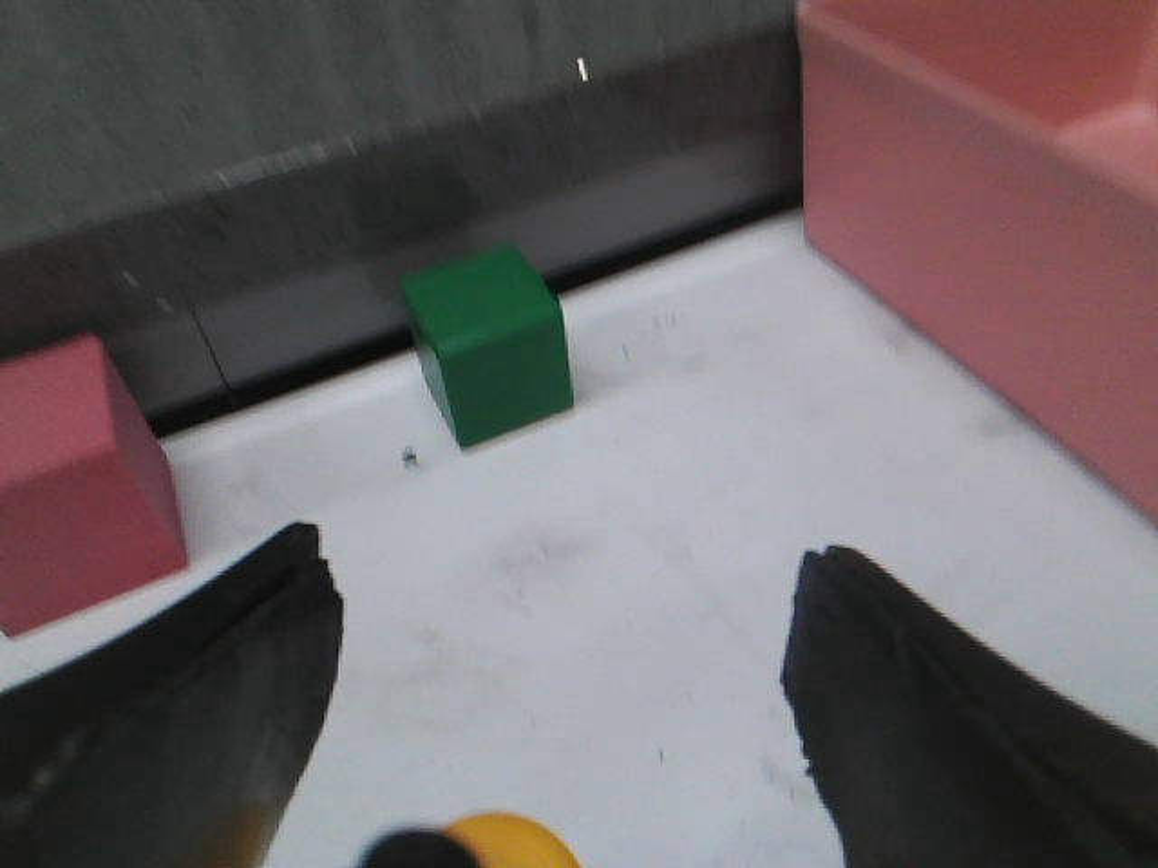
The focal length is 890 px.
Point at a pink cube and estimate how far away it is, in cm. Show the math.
Location: (91, 523)
Edge pixels: (48, 349), (95, 603)
Size in the image = √((95 - 48)² + (603 - 349)²) = 258 px
Actual size ≈ 8.7 cm
Depth = focal length · actual size / size in the image = 890 · 8.7 / 258 = 30.0 cm
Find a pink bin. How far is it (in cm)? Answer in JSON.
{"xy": [983, 131], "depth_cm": 28.9}
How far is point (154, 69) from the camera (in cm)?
38.5
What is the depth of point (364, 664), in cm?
27.6
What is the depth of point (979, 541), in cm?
29.4
